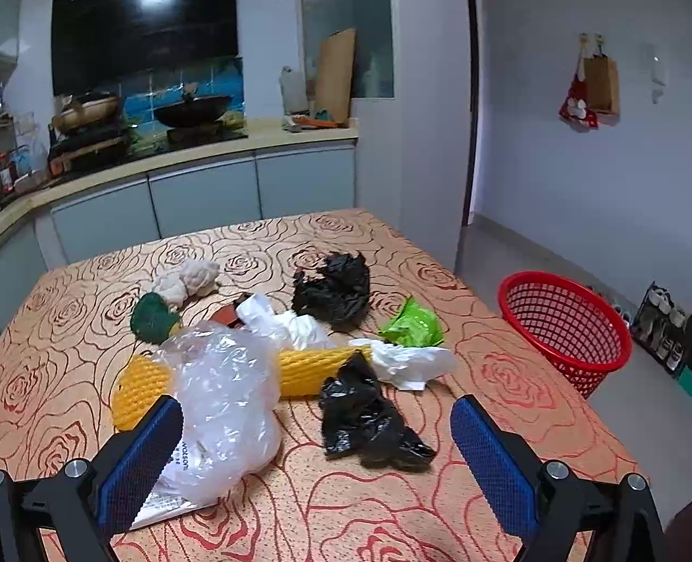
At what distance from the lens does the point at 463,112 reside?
3.322 feet

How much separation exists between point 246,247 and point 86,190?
760 mm

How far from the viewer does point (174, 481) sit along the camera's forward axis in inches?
5.74

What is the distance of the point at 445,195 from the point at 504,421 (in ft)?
3.394

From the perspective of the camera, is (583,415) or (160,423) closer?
(160,423)

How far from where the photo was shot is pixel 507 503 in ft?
0.213

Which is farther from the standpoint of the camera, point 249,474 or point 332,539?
point 249,474

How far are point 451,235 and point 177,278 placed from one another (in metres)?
1.104

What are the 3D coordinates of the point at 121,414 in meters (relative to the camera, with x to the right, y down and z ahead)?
(-0.170, 0.099, 0.196)

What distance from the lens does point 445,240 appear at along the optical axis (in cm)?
124.8

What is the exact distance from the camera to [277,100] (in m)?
1.463

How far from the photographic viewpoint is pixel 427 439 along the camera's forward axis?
217mm

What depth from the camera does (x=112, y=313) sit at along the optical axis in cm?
34.1

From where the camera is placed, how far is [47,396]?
215 mm

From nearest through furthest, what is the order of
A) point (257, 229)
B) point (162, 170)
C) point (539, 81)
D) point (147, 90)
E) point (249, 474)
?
point (249, 474)
point (257, 229)
point (162, 170)
point (147, 90)
point (539, 81)

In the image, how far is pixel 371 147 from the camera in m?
1.111

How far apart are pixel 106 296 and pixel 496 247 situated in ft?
7.447

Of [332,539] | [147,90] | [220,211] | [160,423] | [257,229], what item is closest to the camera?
[160,423]

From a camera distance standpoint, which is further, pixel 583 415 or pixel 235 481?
pixel 583 415

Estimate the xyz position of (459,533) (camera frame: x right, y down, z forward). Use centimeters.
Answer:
(7.4, 15.0, 15.1)

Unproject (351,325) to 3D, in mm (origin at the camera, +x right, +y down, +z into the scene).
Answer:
(6, 44, 332)

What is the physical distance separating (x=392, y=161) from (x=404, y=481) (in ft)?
3.299

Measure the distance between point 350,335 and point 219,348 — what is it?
0.155m
